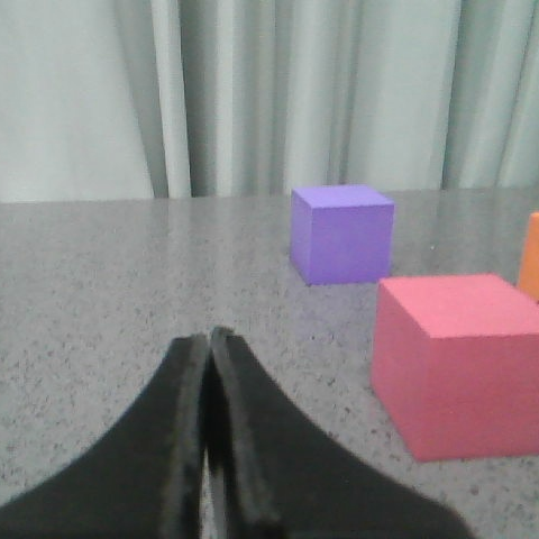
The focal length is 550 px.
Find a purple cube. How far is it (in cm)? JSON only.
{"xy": [341, 224], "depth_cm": 39.4}
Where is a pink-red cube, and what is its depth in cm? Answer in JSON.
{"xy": [468, 373], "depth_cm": 22.3}
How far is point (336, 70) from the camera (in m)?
0.627
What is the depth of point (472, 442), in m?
0.233
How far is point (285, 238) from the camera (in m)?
0.510
